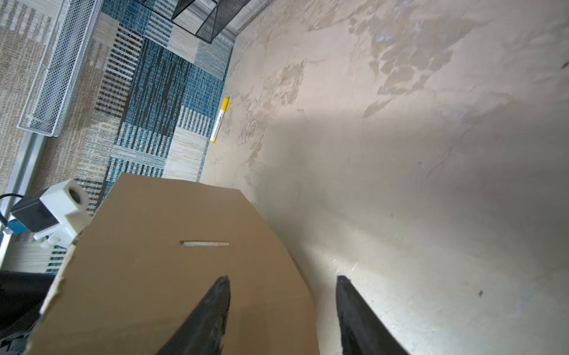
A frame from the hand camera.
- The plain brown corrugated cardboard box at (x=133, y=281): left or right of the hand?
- Confirmed: left.
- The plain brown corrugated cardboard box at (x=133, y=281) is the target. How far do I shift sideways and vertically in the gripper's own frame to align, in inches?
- Go 3.5 in left and 0.9 in down.
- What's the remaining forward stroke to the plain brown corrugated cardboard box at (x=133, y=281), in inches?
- 0.9 in in the pointing direction.
